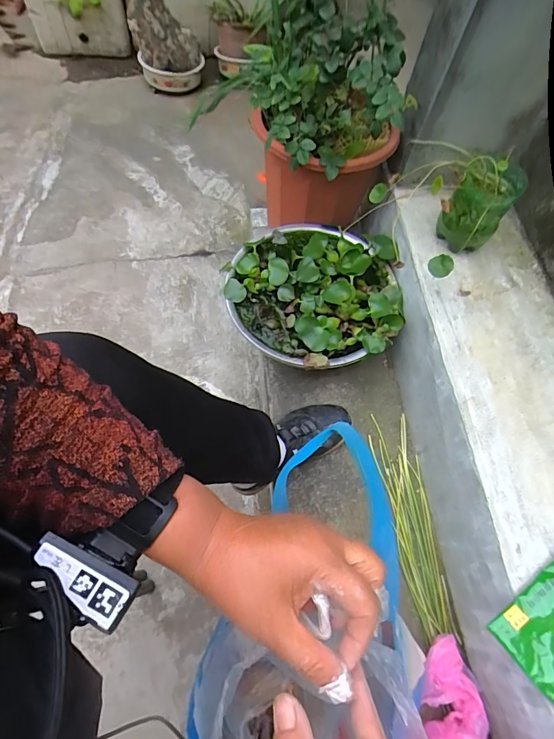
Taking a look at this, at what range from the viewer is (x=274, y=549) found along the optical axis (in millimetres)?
264

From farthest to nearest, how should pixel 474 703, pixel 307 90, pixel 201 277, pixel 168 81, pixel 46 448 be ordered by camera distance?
pixel 168 81 → pixel 201 277 → pixel 307 90 → pixel 474 703 → pixel 46 448

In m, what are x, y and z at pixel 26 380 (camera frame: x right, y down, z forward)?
(-0.156, 0.007, 0.250)

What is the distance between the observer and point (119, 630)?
76.5 cm

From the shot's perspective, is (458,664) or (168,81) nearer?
(458,664)

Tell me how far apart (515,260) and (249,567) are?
783 millimetres

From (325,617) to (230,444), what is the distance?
355 millimetres

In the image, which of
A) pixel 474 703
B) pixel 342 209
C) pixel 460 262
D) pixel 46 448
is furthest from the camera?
pixel 342 209

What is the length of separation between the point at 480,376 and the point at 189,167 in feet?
3.827

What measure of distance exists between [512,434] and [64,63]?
2.163 m

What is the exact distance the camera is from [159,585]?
0.791m

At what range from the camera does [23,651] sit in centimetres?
26.3

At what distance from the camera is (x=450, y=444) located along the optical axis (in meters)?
0.643

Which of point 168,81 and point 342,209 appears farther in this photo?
point 168,81

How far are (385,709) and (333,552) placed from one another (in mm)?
173

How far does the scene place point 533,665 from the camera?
0.485 m

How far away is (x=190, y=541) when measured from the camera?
0.263 meters

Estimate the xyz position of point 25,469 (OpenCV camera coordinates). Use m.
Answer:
(-0.152, 0.061, 0.243)

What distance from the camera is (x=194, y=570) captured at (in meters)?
0.262

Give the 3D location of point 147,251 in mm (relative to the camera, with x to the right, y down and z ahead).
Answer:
(-385, -352, 1198)

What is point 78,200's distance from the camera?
4.133 ft

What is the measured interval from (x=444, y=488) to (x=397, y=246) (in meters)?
0.453

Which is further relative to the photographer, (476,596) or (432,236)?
(432,236)
